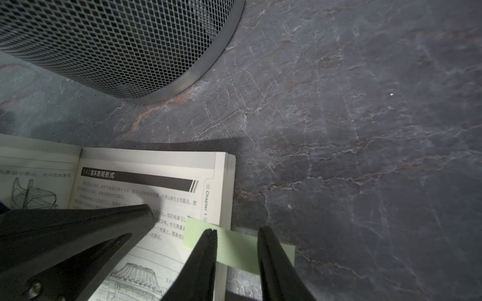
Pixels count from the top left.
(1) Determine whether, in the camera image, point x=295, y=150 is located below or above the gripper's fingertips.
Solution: In the camera image, point x=295, y=150 is above the gripper's fingertips.
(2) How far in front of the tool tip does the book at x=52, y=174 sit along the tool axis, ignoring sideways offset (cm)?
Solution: Looks like 7.4 cm.
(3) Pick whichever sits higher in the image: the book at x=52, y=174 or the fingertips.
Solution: The book at x=52, y=174 is higher in the image.
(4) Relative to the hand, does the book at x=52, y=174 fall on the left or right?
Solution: It's left for the book at x=52, y=174.
